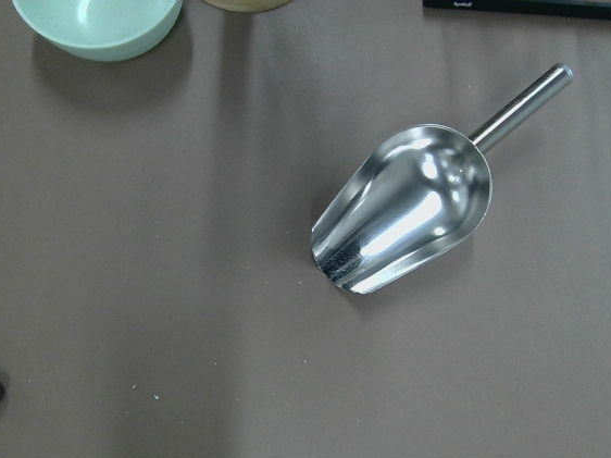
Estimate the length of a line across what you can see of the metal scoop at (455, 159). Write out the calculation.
Physical size: about 21.2 cm
Opposite edges: (333, 282), (528, 87)
Size in the image = sqrt((528 - 333)^2 + (282 - 87)^2) = 276 px
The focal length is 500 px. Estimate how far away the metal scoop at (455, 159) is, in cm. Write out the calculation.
Depth = focal length * physical size / size in the image = 500 * 21.2 / 276 = 38.4 cm
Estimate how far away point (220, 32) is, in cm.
43.9
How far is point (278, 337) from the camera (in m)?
0.40
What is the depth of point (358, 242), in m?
0.40
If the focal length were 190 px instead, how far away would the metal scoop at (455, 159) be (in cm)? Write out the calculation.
Depth = focal length * physical size / size in the image = 190 * 21.2 / 276 = 14.6 cm
